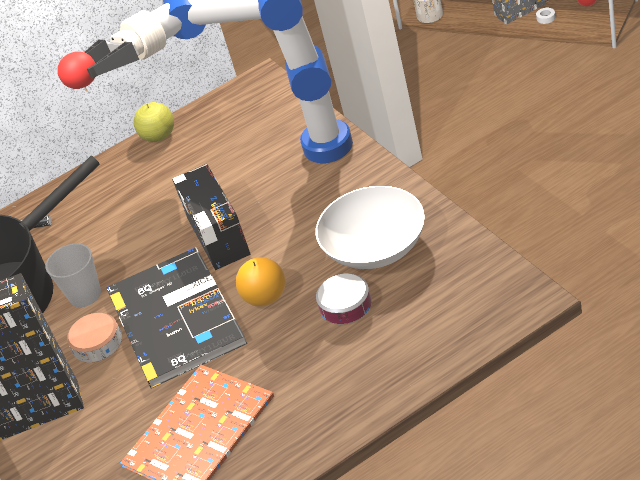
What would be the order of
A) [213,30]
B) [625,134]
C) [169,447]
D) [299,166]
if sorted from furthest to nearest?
[625,134]
[213,30]
[299,166]
[169,447]

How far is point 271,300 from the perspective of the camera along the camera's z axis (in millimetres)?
2133

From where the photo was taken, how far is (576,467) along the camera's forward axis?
2866 mm

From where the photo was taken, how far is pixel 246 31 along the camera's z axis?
4.36 m

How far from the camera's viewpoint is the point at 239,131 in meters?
2.52

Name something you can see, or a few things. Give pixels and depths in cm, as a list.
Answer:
- bowl (370,227): 223.8 cm

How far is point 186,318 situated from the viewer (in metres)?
2.16

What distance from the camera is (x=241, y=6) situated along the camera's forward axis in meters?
2.22

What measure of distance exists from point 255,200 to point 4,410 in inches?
23.29

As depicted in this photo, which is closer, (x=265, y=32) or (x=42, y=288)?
(x=42, y=288)

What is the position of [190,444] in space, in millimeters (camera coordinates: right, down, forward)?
(-192, 304, 1975)

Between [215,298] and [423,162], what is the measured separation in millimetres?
1619

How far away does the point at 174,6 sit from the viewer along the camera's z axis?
7.511 feet

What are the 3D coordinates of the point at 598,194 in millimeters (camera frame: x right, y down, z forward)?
(724, -118, 3456)

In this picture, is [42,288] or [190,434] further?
[42,288]

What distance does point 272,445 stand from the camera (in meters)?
1.95

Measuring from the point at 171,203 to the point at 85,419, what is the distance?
19.32 inches

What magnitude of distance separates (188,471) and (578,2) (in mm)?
2531
